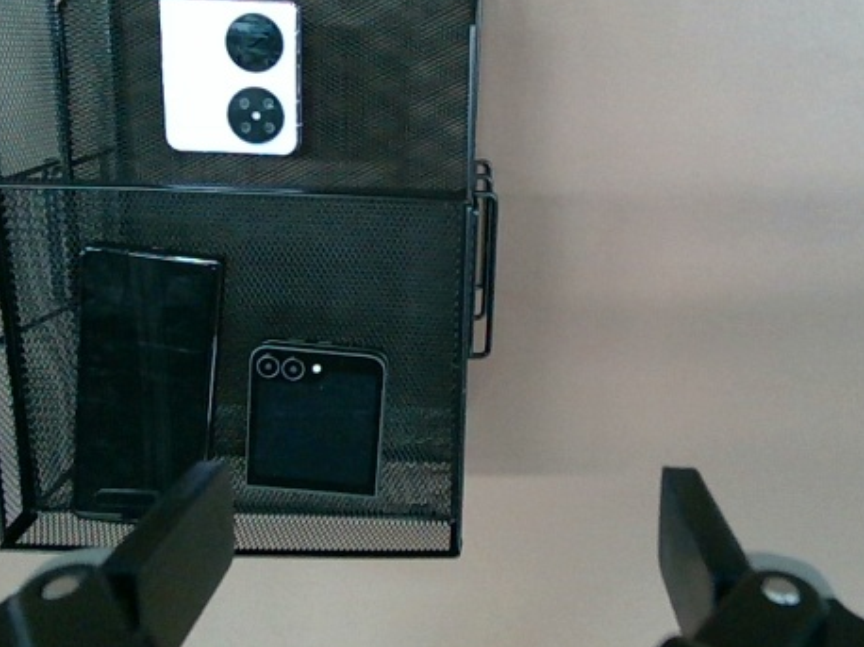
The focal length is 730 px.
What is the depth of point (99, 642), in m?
0.09
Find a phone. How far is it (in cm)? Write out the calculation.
Pixel: (149, 302)
Endpoints: (78, 382), (212, 385)
Size in pixels = √((212 − 78)² + (385 − 382)²) = 134 px
Real size ≈ 7.1 cm
Depth = focal length × real size ÷ size in pixels = 730 × 7.1 ÷ 134 = 38.7 cm
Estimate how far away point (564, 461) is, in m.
0.56
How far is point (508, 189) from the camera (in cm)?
51.4
